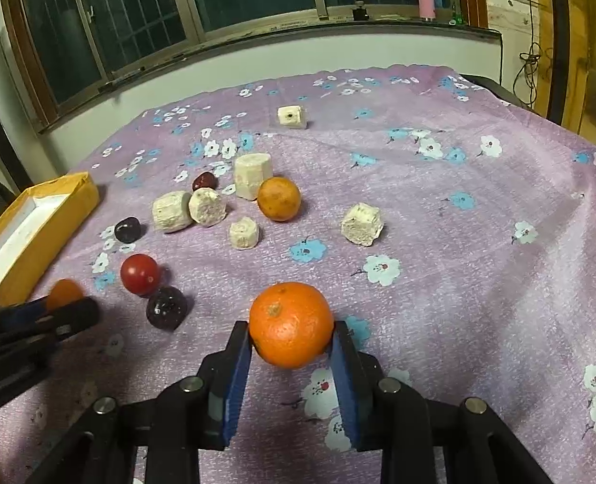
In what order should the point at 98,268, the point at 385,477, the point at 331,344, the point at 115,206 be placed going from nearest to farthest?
the point at 385,477 → the point at 331,344 → the point at 98,268 → the point at 115,206

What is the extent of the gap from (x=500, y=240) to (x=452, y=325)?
0.255 ft

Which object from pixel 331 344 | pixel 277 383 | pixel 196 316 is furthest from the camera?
pixel 196 316

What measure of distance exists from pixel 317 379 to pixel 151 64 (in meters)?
1.597

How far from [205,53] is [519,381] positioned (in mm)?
1424

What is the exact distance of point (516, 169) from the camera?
201mm

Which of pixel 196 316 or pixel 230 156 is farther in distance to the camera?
pixel 230 156

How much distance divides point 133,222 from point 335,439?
22.6 centimetres

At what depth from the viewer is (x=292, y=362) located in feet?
0.327

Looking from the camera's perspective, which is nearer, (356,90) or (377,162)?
(377,162)

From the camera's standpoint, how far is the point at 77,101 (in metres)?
1.295

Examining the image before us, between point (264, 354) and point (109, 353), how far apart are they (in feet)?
0.402

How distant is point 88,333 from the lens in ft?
0.536

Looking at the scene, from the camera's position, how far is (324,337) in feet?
0.328

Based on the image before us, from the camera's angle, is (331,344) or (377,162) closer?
(331,344)

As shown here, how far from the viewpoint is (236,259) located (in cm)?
19.2

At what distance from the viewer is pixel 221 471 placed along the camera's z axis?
9.6 cm

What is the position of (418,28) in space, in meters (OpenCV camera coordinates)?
(0.485, -0.857, 0.866)

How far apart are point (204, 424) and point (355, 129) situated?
315 mm

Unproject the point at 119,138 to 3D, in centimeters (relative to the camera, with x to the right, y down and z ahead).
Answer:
(-39.0, -23.5, 53.3)

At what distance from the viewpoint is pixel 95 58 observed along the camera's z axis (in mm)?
1106

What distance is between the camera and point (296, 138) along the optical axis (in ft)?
0.906

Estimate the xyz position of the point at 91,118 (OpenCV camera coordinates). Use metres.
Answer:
(-1.204, -0.749, 1.304)
